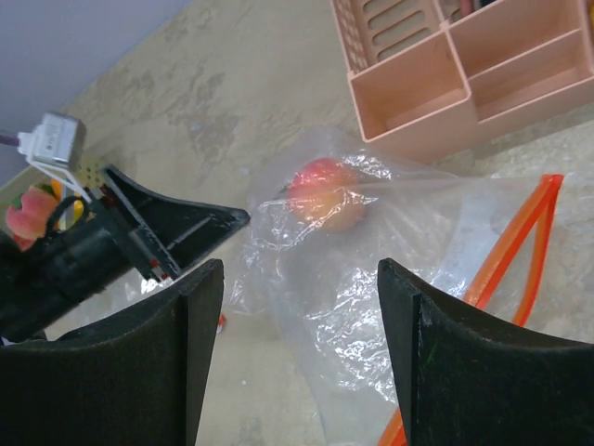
greater camera distance (point (307,54), point (524,93)) = point (307,54)
farther from camera (point (31,316) vs point (296,171)) = point (296,171)
farther object (point (236,400) | point (30,114)) = point (30,114)
point (276,188) z-depth (mm) = 444
distance point (30,114) to point (524,93) (mm) = 965
